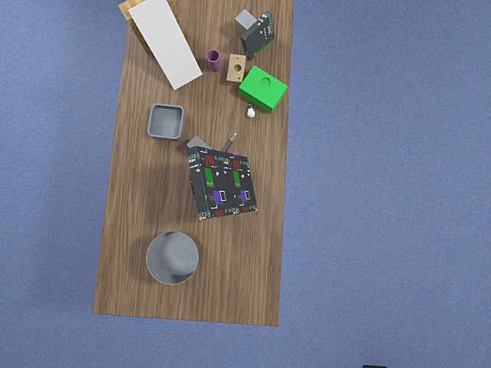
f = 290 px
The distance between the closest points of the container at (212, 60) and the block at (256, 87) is 9 cm.
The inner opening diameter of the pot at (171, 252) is 13 cm.
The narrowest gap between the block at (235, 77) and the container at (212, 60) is 3 cm.
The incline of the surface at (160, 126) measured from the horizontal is 0°.
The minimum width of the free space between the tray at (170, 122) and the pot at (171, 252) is 27 cm.
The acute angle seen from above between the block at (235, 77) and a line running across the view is 82°.
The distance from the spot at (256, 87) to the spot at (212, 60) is 17 cm.
